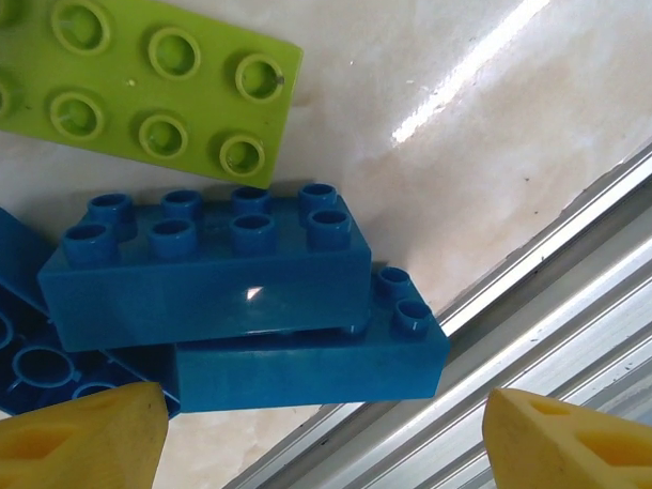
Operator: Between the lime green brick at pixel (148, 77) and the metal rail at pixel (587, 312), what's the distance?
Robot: Just about 6 inches.
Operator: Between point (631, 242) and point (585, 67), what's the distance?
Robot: Just about 3 inches.
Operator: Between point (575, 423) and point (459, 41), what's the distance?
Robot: Just about 3 inches.
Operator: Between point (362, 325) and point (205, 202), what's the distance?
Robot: Just about 2 inches.
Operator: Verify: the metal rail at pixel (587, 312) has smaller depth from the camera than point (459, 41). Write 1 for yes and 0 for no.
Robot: 0
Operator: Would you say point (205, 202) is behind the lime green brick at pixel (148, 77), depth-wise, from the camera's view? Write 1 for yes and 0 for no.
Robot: 1
